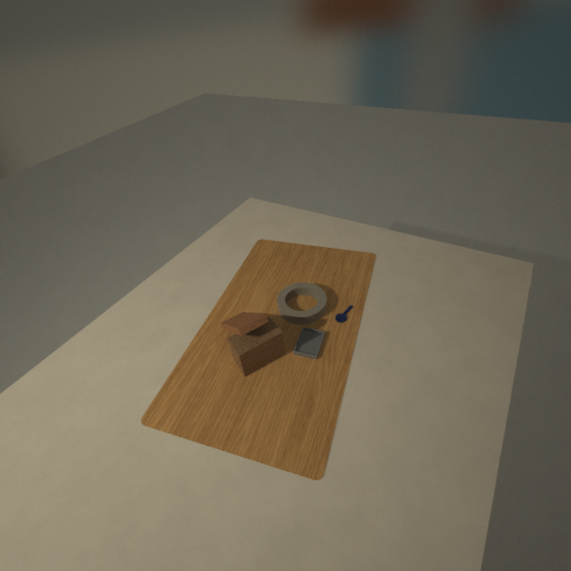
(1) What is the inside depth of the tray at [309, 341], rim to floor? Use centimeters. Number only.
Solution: 0.8
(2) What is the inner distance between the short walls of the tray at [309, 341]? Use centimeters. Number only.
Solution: 6.3
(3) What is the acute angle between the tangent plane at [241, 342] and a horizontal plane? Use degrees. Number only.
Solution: 0
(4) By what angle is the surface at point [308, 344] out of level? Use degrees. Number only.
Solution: 0
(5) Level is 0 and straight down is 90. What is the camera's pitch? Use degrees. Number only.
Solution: 42
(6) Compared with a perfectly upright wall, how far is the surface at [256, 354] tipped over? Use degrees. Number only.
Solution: 0
